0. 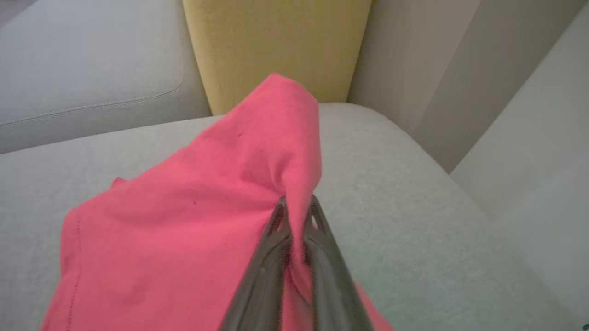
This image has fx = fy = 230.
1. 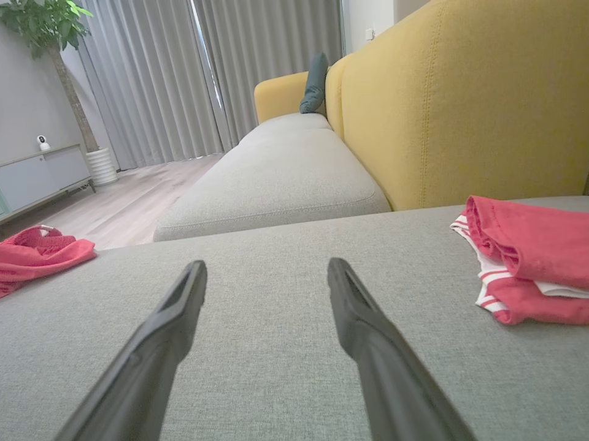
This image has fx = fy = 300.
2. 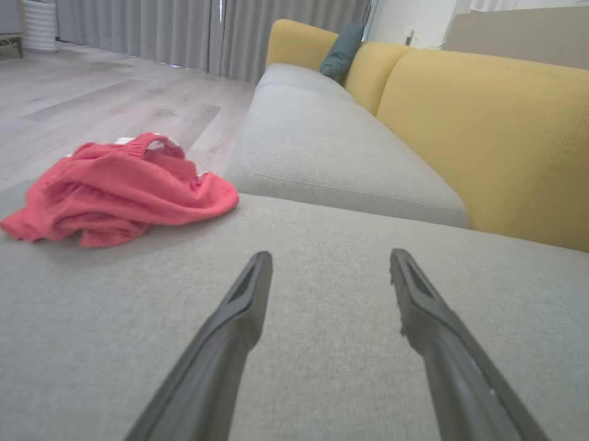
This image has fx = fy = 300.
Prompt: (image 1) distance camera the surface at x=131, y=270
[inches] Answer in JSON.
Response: {"result_in": 15.5}

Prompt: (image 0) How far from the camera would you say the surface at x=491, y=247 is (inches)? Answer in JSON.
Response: {"result_in": 8.8}

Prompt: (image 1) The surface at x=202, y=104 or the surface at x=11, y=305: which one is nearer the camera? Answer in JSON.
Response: {"result": "surface at x=11, y=305"}

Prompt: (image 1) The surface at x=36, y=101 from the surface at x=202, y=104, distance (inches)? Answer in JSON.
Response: {"result_in": 66.5}

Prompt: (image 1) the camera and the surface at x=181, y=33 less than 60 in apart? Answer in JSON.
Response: {"result": false}

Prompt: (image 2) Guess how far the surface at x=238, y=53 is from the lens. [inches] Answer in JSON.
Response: {"result_in": 132.2}

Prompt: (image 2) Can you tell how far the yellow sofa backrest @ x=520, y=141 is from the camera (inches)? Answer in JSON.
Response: {"result_in": 23.7}

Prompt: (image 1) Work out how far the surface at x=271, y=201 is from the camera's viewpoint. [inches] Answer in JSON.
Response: {"result_in": 26.9}

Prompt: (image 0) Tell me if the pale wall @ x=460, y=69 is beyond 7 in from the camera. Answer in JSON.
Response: {"result": true}

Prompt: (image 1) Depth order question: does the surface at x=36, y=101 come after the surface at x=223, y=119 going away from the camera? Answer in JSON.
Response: {"result": false}

